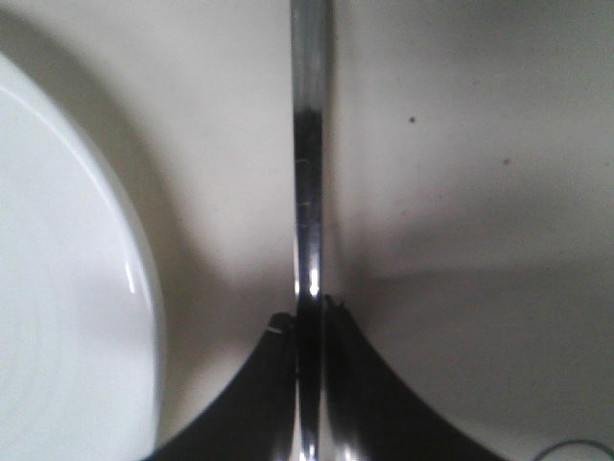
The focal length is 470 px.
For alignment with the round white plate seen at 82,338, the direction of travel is left.
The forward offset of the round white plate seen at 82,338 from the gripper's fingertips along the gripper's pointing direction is 18mm.
